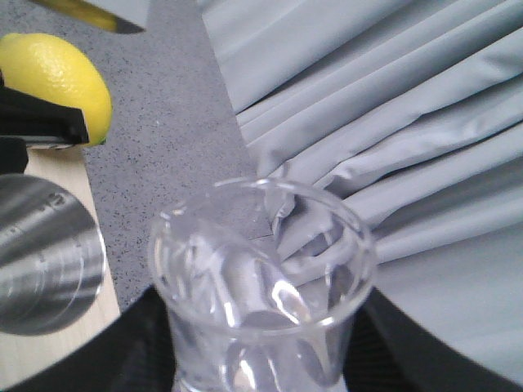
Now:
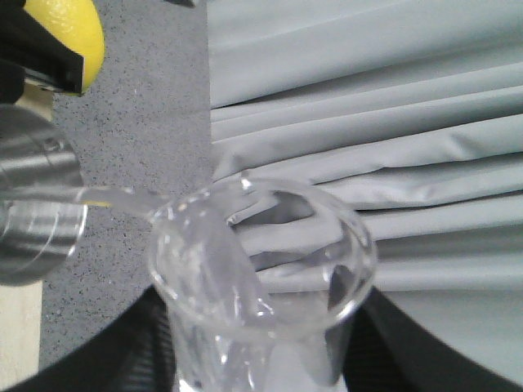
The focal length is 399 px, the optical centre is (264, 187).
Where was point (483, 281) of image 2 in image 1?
out of view
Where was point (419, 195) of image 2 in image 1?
[469, 131]
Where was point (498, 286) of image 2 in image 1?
out of view
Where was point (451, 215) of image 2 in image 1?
[511, 140]
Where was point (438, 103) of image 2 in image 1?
[460, 29]
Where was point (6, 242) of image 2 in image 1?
[44, 298]
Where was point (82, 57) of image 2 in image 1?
[79, 110]
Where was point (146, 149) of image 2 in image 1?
[184, 172]
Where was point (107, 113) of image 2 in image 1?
[138, 151]
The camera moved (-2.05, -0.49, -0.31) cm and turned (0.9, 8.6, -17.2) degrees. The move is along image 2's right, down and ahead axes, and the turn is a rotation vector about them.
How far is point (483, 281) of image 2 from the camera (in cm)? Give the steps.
In image 1: out of view, so can't triangulate
Estimated depth ≈ 47.9 cm
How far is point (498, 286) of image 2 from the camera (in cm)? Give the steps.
In image 1: out of view, so can't triangulate
Estimated depth ≈ 47.9 cm
